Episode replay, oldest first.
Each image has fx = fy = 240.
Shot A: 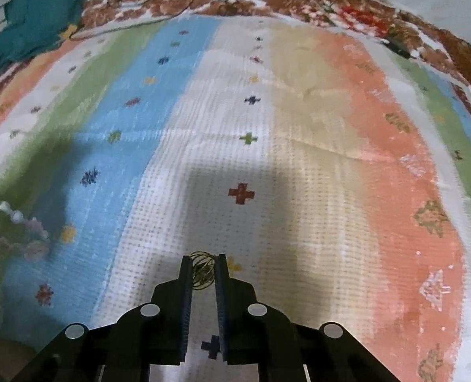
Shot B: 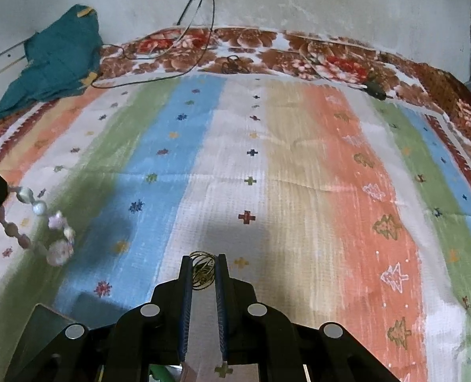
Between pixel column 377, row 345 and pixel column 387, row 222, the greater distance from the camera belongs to pixel column 387, row 222.
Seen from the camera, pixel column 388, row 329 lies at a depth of 0.190 metres.
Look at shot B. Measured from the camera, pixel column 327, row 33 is 0.742 metres away.
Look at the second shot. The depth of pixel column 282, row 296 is 0.222 metres.
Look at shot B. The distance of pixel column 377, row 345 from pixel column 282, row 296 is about 0.122 metres.
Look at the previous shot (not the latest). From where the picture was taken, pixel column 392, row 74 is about 0.346 metres away.
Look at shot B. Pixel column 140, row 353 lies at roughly 0.054 metres from the camera.
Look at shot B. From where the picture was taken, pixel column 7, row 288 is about 0.188 metres away.
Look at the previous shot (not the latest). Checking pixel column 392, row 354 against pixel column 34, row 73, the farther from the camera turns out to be pixel column 34, row 73.
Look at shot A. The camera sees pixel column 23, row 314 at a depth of 0.123 metres.
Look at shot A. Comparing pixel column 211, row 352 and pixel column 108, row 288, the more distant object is pixel column 108, row 288.
